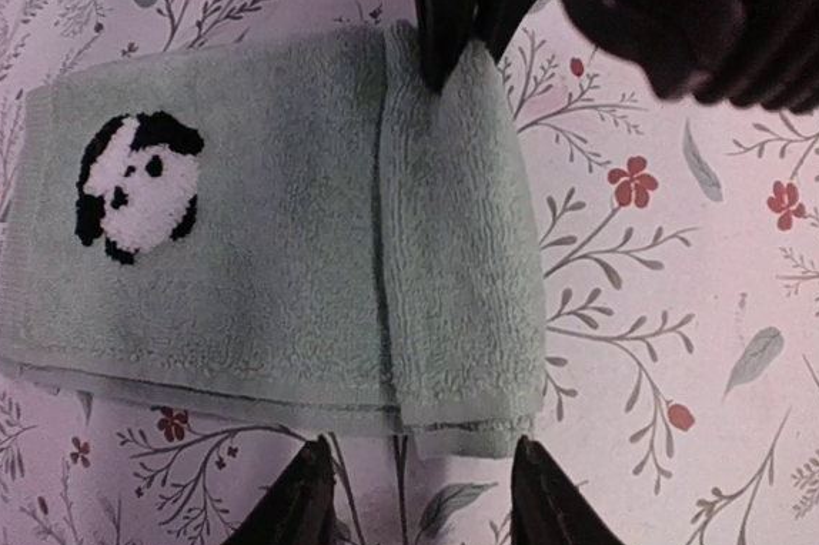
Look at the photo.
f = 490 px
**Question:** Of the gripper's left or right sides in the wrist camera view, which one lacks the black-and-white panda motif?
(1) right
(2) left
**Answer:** (1)

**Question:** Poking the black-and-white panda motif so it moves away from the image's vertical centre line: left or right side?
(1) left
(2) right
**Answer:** (2)

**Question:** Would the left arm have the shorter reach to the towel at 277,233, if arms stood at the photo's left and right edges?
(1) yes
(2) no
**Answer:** (1)

